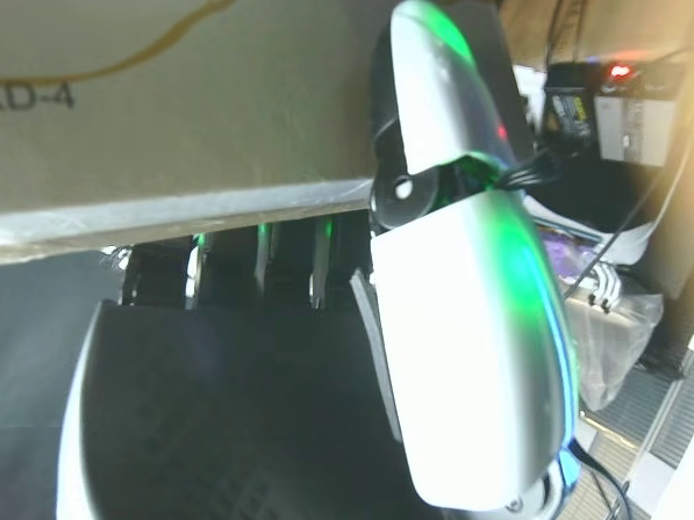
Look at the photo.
**i need the depth for pixel (601,11)**
About 0.45 m.

**depth from camera for pixel (624,149)**
About 0.53 m.

**Roughly how far is pixel (517,30) from pixel (601,11) in the actual scene?**
About 0.11 m.

